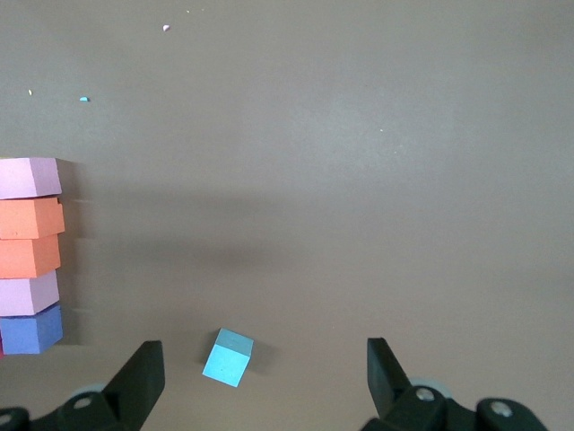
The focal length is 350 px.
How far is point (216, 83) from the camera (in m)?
0.551
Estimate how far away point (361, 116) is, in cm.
55.7
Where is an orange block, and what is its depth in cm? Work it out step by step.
Location: (27, 219)
Opposite edges: (31, 199), (32, 238)
Size in the image = √((32 − 31)² + (238 − 199)²) = 39 px
Actual size ≈ 6.0 cm
Distance = focal length × actual size ÷ size in the image = 350 × 6.0 ÷ 39 = 53.8 cm
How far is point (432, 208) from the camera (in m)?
0.578
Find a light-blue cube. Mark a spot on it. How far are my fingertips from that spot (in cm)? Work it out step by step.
Where the fingertips would meet: pixel (266, 343), depth ≈ 16.4 cm
Light-blue cube: pixel (230, 355), depth ≈ 55.7 cm
Forward = object depth − fingertip depth = 55.7 − 16.4 = 39.3 cm
Right of the fingertips ≈ -8.4 cm
Down from the fingertips ≈ 16.3 cm
Total distance = √(forward² + right² + down²) = √(39.3² + (-8.4)² + 16.3²) = 43.4 cm
